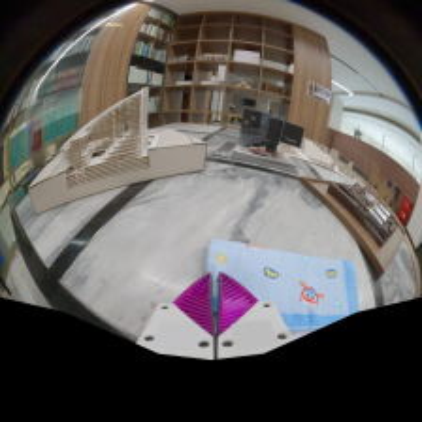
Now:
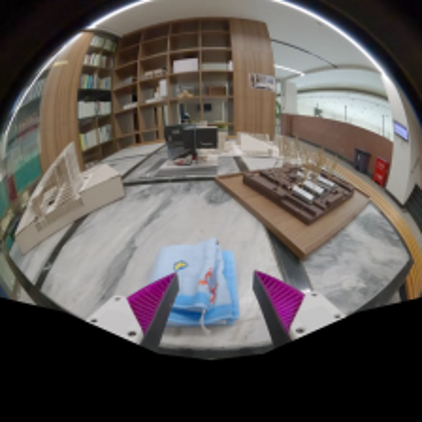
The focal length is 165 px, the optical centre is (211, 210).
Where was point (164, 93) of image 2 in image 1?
[222, 78]
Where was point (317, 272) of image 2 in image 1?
[385, 288]
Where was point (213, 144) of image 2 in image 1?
[297, 142]
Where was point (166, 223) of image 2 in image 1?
[274, 216]
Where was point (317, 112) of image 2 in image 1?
[357, 133]
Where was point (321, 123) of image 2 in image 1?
[361, 146]
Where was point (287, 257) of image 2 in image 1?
[372, 272]
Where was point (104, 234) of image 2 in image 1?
[189, 213]
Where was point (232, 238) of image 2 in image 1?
[339, 247]
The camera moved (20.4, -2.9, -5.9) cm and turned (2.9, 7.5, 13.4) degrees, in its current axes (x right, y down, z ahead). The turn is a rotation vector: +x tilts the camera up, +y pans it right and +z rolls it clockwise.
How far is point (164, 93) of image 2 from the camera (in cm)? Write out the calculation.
Match in image 1: (222, 78)
Lens distortion: too large to triangulate
Estimated depth ≈ 215.2 cm
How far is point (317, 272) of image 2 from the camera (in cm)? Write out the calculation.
Match in image 1: (385, 288)
Lens distortion: too large to triangulate
Estimated depth ≈ 24.9 cm
